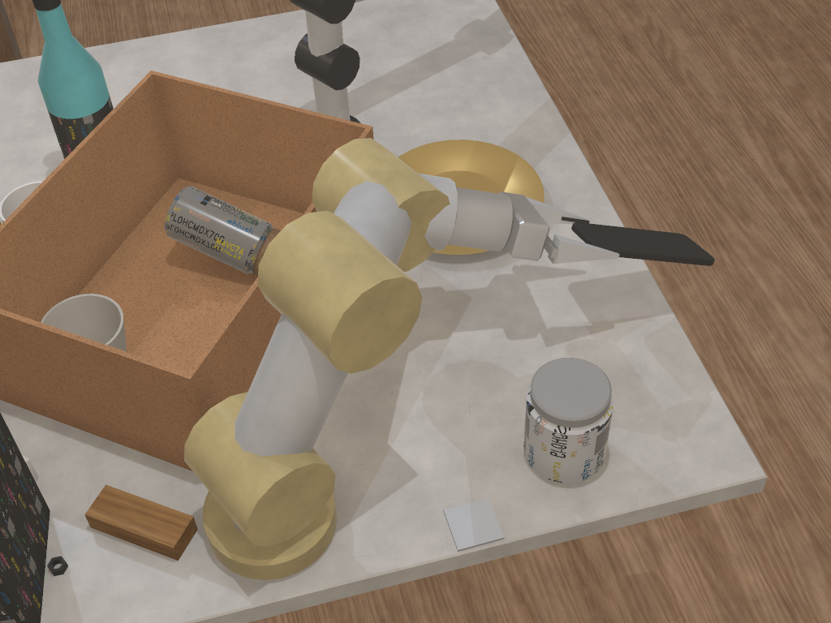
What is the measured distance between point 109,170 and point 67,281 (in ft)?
0.464

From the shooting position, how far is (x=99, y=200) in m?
1.351

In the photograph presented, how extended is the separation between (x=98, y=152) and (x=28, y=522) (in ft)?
1.494

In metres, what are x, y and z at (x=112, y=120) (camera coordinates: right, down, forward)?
(-0.356, -0.224, 1.330)

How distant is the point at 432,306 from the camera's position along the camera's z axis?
1.337 meters

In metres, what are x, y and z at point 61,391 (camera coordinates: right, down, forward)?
(-0.371, 0.084, 1.185)

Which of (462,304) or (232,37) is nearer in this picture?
(462,304)

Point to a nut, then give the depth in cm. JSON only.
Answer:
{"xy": [55, 562], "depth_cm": 111.8}

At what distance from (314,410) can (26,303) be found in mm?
450

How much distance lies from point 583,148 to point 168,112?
1743 millimetres

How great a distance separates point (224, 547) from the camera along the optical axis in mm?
1087

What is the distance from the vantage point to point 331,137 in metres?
1.329

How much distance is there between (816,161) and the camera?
291.3cm

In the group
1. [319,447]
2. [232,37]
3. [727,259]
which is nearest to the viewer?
[319,447]

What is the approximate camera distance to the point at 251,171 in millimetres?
1432

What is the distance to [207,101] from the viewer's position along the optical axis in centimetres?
137.4

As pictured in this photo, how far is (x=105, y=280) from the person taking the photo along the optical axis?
138.0 centimetres

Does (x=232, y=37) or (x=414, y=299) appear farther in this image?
(x=232, y=37)

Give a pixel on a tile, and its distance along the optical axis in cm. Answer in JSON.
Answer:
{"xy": [473, 524], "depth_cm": 113.2}
